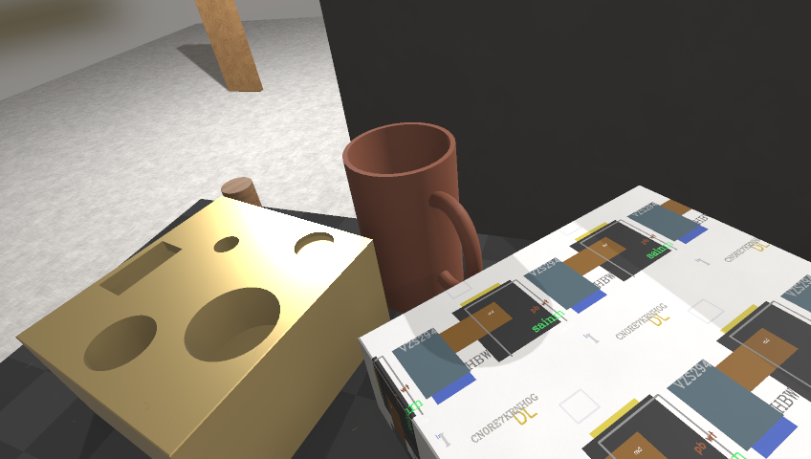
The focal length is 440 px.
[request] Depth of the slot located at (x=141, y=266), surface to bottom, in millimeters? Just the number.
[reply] 8
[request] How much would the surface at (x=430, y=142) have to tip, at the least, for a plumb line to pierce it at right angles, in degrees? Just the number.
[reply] 90
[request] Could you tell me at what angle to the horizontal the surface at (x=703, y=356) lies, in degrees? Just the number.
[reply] 0
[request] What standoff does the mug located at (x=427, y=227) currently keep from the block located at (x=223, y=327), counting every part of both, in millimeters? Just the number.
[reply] 10
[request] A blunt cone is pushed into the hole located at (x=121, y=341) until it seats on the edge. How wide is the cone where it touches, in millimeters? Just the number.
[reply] 34
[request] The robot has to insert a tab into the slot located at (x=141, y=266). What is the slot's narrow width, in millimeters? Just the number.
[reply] 21
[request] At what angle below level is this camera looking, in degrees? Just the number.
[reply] 37
